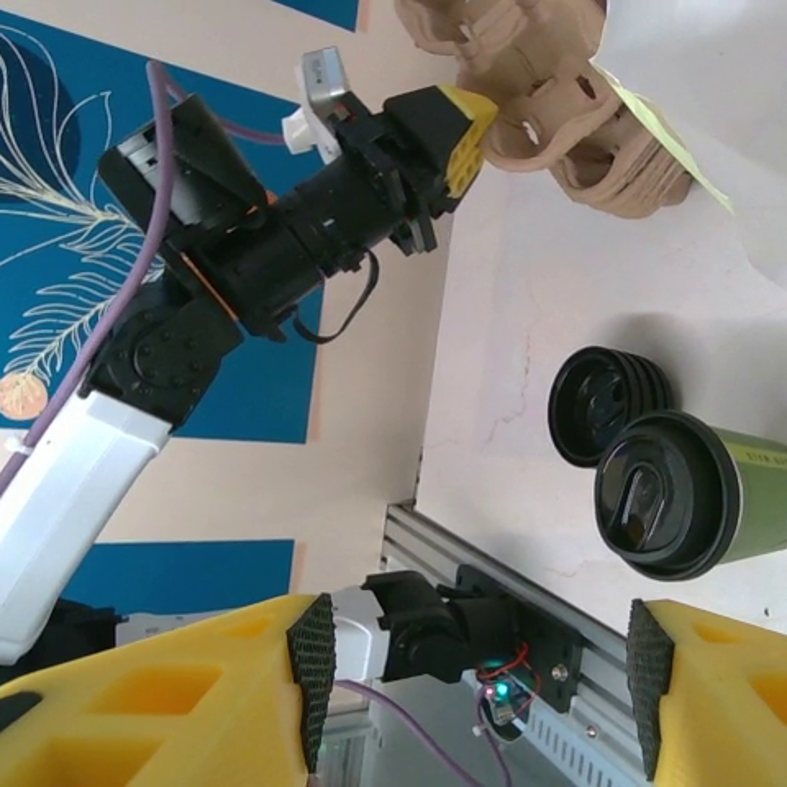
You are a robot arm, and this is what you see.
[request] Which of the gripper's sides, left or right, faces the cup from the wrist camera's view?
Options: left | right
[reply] right
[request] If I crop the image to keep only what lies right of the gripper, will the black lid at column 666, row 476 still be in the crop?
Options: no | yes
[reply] yes
